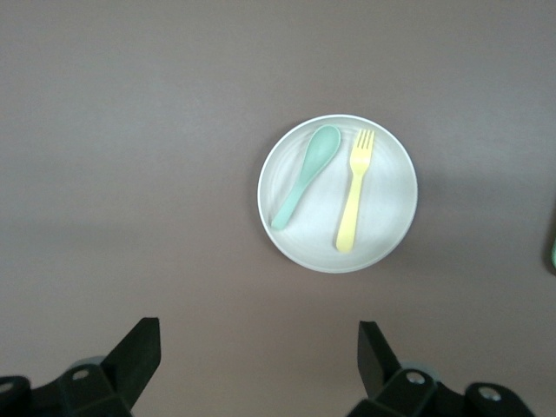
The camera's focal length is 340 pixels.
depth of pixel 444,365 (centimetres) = 48.6
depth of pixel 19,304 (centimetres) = 48.1
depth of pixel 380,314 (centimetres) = 47.5
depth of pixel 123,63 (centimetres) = 42.2
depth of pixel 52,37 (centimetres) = 41.8
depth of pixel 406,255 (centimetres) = 46.1
